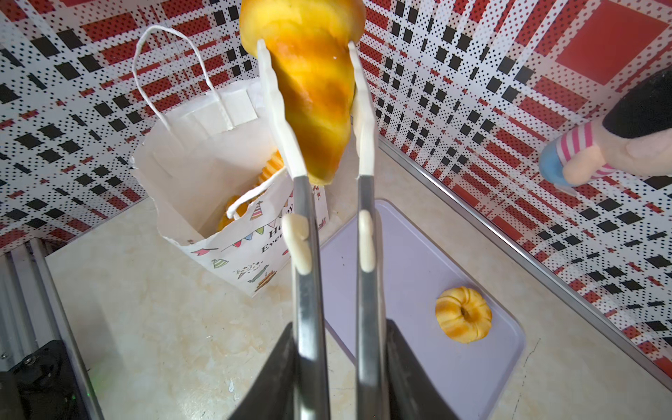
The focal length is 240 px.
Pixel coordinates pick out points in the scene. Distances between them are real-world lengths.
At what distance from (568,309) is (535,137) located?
0.332 meters

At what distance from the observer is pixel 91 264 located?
454 millimetres

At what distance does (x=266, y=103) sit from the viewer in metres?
0.116

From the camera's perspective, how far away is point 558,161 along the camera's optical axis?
312 mm

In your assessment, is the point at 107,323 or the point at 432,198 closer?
the point at 107,323

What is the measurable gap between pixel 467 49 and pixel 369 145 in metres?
0.432

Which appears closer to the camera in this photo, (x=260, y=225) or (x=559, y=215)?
(x=260, y=225)

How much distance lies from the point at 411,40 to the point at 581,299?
2.044ft

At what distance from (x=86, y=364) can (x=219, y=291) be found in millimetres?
214

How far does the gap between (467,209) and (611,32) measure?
0.366 meters

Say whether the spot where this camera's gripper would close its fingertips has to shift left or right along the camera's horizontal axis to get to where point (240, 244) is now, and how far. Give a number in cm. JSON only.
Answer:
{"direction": "left", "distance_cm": 12.0}

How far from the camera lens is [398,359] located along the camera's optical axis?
0.072 metres

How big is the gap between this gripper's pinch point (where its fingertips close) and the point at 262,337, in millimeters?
384

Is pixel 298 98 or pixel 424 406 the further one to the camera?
pixel 298 98

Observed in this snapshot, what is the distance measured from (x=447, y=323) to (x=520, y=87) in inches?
15.41

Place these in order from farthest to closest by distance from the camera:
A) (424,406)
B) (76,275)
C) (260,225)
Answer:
(76,275) > (260,225) > (424,406)

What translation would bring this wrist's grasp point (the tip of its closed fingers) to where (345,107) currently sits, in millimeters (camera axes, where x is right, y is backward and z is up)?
(4, -36, 102)

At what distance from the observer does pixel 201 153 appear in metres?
0.346

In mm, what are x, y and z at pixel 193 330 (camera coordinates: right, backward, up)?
(-255, -413, -204)

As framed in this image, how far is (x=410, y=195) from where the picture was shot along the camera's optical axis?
1.889ft

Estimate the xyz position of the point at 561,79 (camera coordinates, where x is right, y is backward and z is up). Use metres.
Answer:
(0.325, -0.342, 0.172)

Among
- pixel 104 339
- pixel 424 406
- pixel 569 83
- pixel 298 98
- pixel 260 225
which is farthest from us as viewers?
pixel 104 339

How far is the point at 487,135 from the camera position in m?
0.473

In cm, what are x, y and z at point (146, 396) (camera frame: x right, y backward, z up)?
(-30.1, -36.8, -27.8)

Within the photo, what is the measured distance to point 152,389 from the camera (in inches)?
14.66

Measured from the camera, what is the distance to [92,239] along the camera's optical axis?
478 millimetres

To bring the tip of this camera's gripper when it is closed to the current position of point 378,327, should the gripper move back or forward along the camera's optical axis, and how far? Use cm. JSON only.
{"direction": "back", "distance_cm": 1.8}
